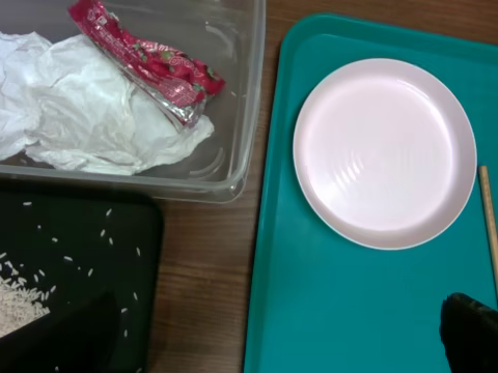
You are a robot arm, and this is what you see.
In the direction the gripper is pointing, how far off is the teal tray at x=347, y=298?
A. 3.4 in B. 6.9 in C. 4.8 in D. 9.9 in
B.
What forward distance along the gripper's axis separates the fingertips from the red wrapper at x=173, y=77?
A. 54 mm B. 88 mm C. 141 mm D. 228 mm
D.
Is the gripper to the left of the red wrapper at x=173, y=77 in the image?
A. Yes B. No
B.
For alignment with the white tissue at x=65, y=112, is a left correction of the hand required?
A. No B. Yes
B.
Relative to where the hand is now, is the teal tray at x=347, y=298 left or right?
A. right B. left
A.
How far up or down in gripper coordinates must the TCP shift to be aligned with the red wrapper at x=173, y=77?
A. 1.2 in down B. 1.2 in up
B.
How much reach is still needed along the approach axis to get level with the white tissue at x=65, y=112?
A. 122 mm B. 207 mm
B.
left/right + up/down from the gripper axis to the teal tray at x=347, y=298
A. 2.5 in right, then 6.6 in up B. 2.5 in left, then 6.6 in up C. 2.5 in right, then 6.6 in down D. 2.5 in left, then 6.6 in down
C.
